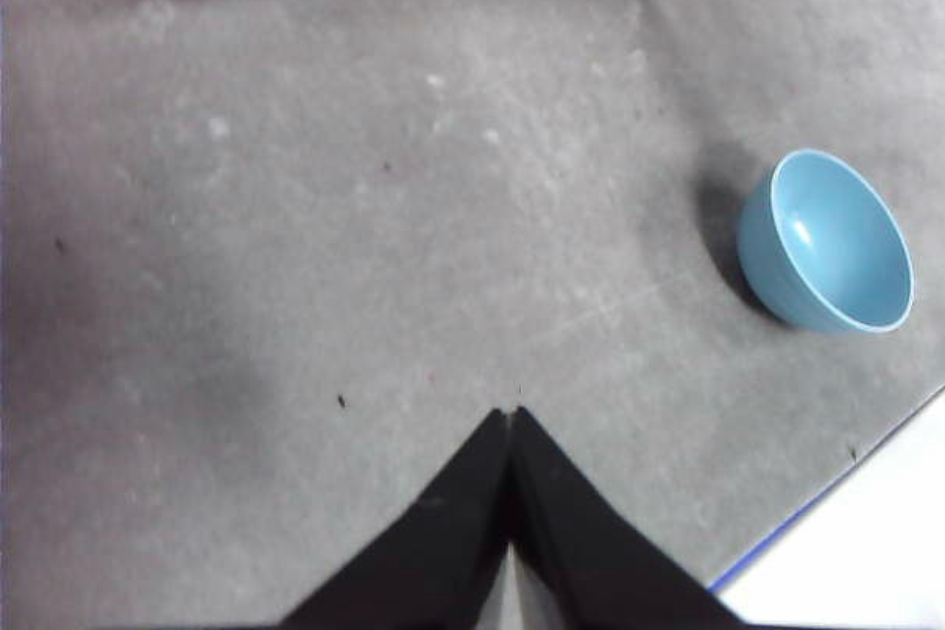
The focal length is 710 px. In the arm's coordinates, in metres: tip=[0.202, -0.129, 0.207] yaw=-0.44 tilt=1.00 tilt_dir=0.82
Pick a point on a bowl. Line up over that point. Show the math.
Bowl: at (827, 240)
Going straight down, the gripper lands at: (298, 582)
Gap right in the image: about 0.323 m
Gap up in the image: about 0.235 m
Image right, in the arm's axes = (cos(yaw), sin(yaw)) = (cos(-0.44), sin(-0.44)) = (0.905, -0.426)
Image up, in the arm's axes = (-sin(yaw), cos(yaw)) = (0.426, 0.905)
Move = gap right * image right + gap up * image up = 0.323 * (0.905, -0.426) + 0.235 * (0.426, 0.905) = (0.392, 0.075) m
New position = tip + move = (0.202, -0.129) + (0.392, 0.075) = (0.594, -0.054) m
Distance to move = sqrt(0.392^2 + 0.075^2) = 0.399 m
Lined up before the move (within 0.02 m)? 0.399 >= 0.02, so no
